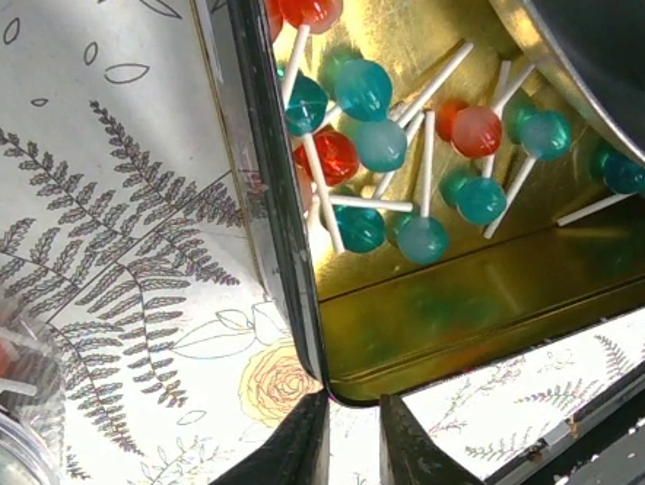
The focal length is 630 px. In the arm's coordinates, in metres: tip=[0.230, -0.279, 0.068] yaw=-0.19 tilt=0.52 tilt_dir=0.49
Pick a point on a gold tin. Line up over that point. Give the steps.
Gold tin: pixel (399, 322)
Where the gripper would land: (338, 381)
Offset right in the picture ≈ 0.025 m
Offset up in the picture ≈ 0.003 m
Picture right, in the arm's axes = (cos(yaw), sin(yaw)) = (cos(-0.19), sin(-0.19)) = (0.982, -0.189)
Picture up, in the arm's axes = (-sin(yaw), cos(yaw)) = (0.189, 0.982)
Move = offset right · picture right + offset up · picture up = 0.025 · (0.982, -0.189) + 0.003 · (0.189, 0.982) = (0.025, -0.002) m
New position = tip + move = (0.230, -0.279) + (0.025, -0.002) = (0.255, -0.281) m
Length of the move = √(0.025² + (-0.002)²) = 0.025 m
Lined up already (within 0.02 m)? 0.025 ≥ 0.02, so no
